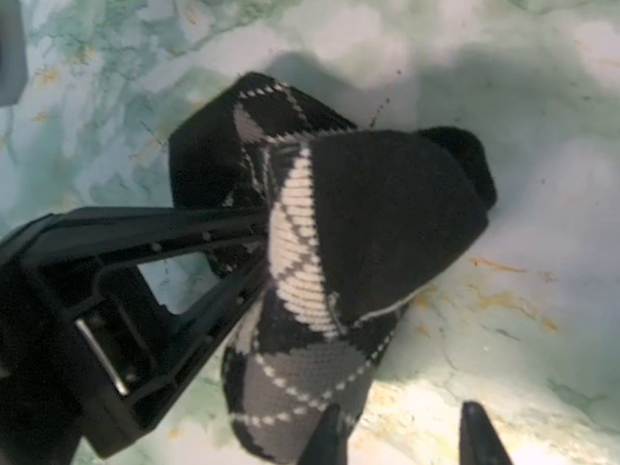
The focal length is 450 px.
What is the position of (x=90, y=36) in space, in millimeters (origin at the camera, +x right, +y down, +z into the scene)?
(-122, -107, 274)

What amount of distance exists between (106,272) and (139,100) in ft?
0.41

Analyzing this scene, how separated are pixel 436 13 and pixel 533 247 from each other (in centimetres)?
8.1

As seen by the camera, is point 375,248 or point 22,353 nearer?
point 375,248

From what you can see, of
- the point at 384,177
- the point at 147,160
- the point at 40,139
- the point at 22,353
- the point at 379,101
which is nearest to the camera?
the point at 384,177

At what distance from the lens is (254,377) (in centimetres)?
13.2

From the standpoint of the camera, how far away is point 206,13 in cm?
21.6

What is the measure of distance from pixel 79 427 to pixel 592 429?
0.15m

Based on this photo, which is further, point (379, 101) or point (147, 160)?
point (147, 160)

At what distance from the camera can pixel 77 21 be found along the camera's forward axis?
0.28 m

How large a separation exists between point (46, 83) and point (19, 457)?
9.19 inches

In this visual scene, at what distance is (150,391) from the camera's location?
167 mm

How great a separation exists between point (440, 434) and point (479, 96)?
0.346ft

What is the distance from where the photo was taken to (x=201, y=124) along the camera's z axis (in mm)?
177

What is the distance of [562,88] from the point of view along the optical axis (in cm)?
12.1

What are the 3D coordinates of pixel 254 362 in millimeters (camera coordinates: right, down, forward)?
(-13, 32, 132)

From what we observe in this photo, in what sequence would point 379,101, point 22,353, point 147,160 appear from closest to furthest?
point 22,353 → point 379,101 → point 147,160

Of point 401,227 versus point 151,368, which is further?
point 151,368

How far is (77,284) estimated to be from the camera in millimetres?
153

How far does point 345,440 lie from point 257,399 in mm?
51

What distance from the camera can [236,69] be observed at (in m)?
0.20

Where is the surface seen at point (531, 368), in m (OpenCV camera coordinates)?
(0.068, 0.038, 0.133)

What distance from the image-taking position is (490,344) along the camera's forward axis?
140 mm
